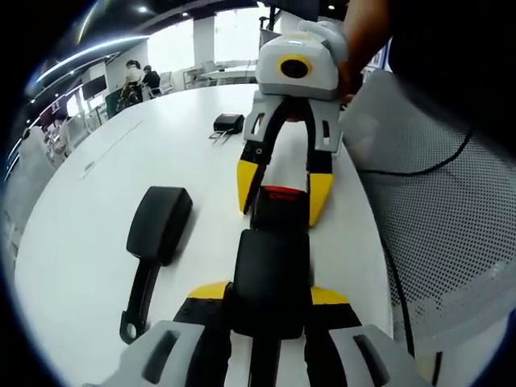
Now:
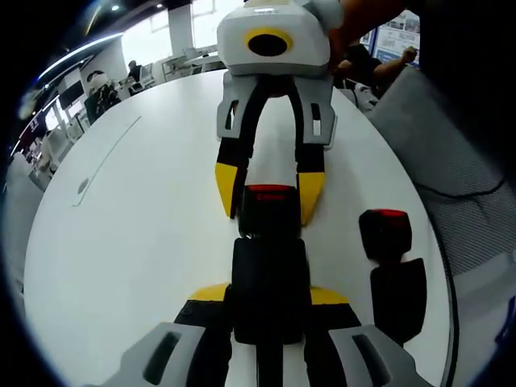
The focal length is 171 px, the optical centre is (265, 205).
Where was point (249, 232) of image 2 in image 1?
moved
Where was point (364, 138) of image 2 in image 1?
hidden
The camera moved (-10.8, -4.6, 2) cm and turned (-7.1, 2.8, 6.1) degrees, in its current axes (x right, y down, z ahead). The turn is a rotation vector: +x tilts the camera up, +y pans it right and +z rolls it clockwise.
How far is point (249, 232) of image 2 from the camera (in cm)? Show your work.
Match in image 1: it moved, so can't triangulate
Depth by eye ≈ 13.3 cm
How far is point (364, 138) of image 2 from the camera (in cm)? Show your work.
Match in image 1: hidden, so can't triangulate
Depth by eye ≈ 24.4 cm
